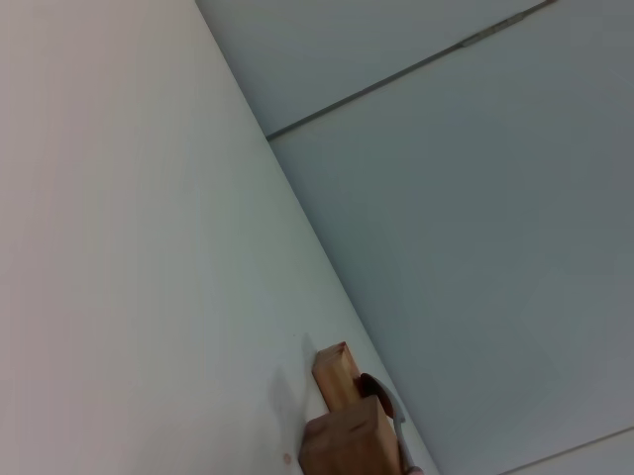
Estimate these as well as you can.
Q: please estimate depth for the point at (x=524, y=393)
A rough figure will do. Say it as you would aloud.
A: fifty-six centimetres
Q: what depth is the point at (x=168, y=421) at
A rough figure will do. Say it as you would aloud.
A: thirteen centimetres
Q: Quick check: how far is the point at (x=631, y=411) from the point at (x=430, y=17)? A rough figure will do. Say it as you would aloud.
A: forty-one centimetres
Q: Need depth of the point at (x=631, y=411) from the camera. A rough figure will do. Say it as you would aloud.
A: fifty-seven centimetres
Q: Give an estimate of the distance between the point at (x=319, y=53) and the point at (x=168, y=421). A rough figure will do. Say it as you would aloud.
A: thirty-six centimetres
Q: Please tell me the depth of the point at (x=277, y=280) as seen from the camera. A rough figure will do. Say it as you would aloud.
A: twenty-nine centimetres
